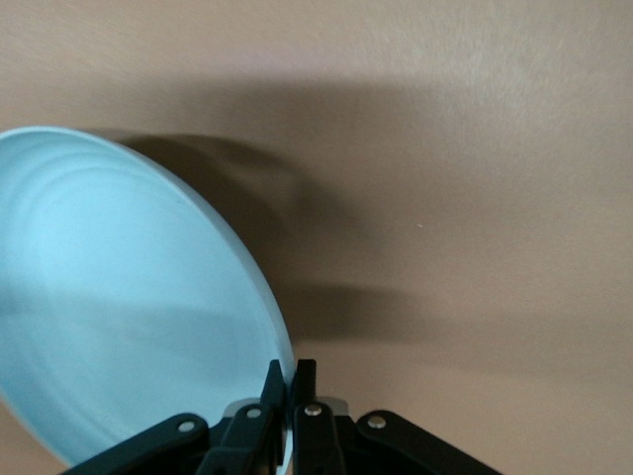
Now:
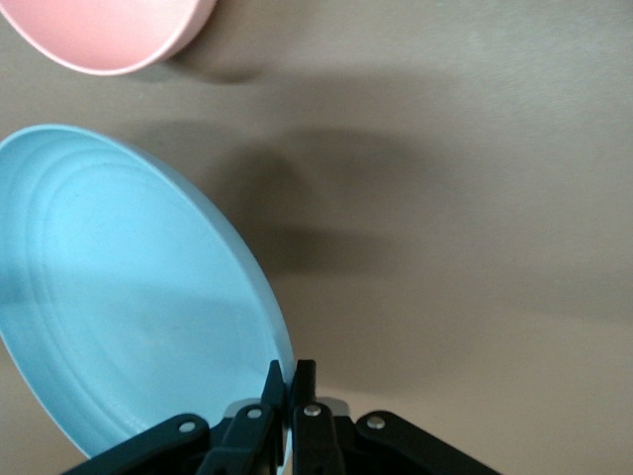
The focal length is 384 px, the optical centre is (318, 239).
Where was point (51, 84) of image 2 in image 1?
out of view
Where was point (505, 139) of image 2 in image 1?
[234, 86]
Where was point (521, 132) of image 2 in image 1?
[251, 76]
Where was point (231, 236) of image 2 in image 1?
moved
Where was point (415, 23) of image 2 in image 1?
out of view
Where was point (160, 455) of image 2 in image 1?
on the gripper
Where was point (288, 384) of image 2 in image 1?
on the gripper
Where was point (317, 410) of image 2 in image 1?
on the gripper
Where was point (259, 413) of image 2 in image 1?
on the gripper
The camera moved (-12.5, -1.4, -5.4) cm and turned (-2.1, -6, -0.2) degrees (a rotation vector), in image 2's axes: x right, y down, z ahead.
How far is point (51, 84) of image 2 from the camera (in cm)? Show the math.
Same point in image 1: out of view, so can't triangulate
Estimated depth ≈ 27.0 cm
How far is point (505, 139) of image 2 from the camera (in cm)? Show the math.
Same point in image 1: (234, 86)
Lens distortion: small
Without the rotation = (234, 86) rotated by (2.1, 6, 0.2) degrees = (275, 72)
Disparity in x = 275 - 505 = -230 px
Pixels from centre = 275 - 318 = -43 px
Depth = (focal length · move right - pixels from centre · move ahead) / disparity = (384 · (-12.5) - (-43) · (-5.4)) / (-230) = (-4800 - 232.2) / (-230) = -5032.2 / (-230) = 21.9 cm
